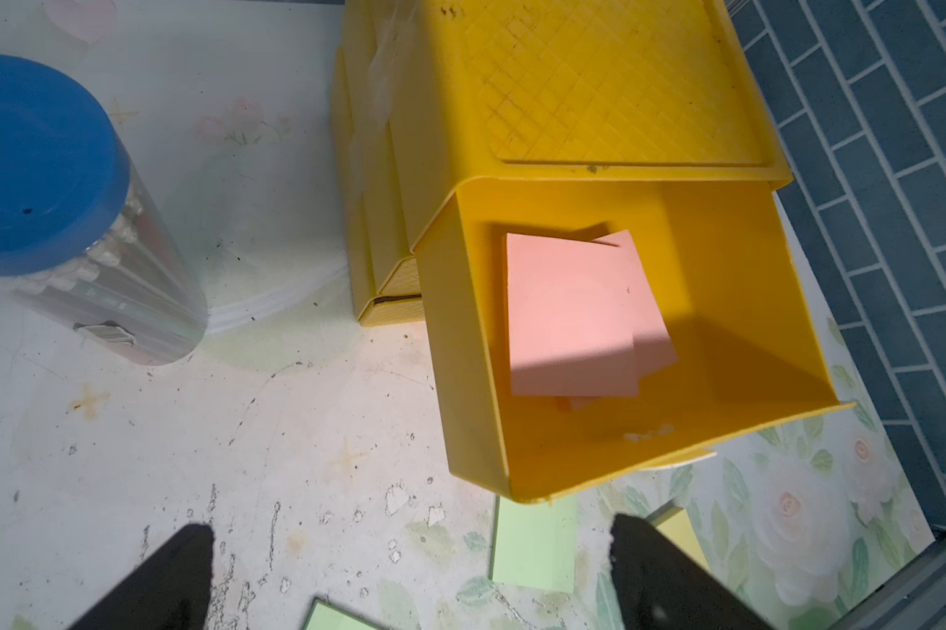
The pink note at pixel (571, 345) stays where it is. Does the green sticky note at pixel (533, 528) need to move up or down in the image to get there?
up
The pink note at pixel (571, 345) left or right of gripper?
right
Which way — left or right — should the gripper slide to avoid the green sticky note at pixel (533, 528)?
left
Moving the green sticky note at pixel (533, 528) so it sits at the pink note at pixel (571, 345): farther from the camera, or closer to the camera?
closer
